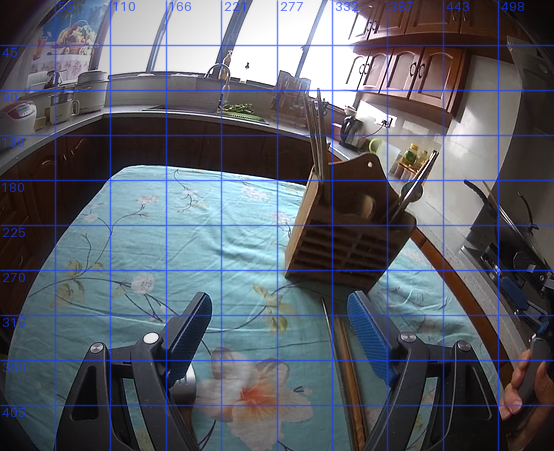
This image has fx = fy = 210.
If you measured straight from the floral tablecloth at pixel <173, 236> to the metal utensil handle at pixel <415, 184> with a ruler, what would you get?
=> 363mm
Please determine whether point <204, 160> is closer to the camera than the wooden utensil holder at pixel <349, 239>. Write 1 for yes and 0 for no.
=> 0
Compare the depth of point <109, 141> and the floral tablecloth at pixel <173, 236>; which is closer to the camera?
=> the floral tablecloth at pixel <173, 236>
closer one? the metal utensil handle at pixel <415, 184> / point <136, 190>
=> the metal utensil handle at pixel <415, 184>
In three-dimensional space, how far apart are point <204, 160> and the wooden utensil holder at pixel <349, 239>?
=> 1145mm
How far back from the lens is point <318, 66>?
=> 1448mm
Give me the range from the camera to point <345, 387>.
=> 185mm
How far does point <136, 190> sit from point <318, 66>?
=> 1881mm
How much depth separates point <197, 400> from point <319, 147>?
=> 73mm
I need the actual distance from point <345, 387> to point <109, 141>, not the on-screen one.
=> 1465mm
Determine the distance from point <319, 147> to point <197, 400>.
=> 275mm
